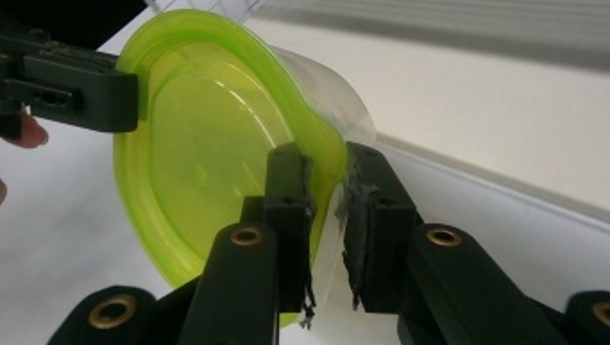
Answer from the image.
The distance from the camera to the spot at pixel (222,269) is 6.2 cm.
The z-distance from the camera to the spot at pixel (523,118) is 20.5 cm.
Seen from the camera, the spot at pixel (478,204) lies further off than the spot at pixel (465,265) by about 13.6 cm.
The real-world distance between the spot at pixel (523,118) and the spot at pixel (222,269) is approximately 19.5 cm.
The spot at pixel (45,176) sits 33.8 cm from the camera.
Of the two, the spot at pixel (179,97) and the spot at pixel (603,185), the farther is the spot at pixel (603,185).
